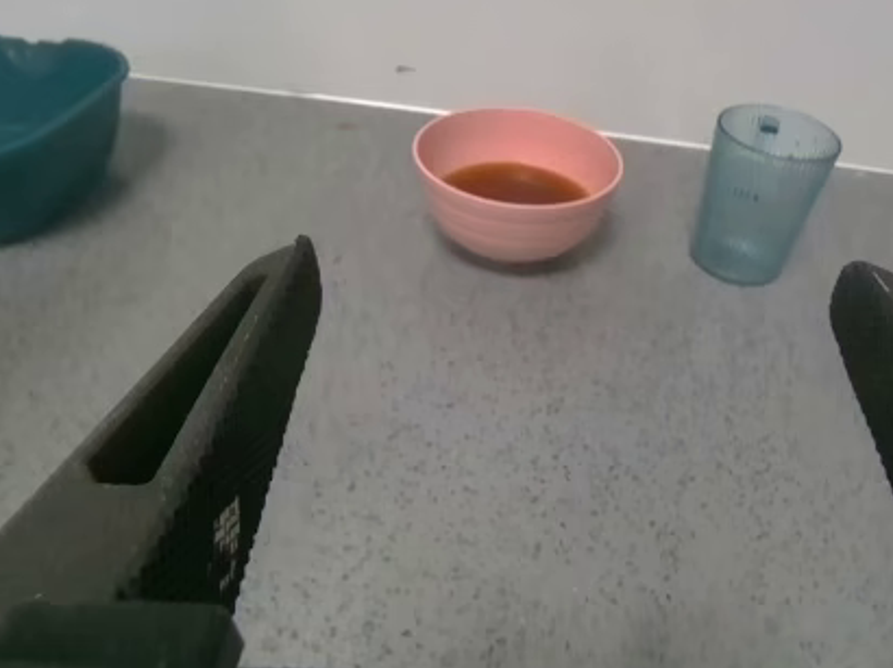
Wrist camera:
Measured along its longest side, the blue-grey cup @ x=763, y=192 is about 13.0 cm.
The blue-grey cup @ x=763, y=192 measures 7.4 cm across.
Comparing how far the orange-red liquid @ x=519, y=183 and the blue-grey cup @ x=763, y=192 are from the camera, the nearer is the blue-grey cup.
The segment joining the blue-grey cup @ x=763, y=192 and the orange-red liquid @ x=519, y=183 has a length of 18.6 cm.
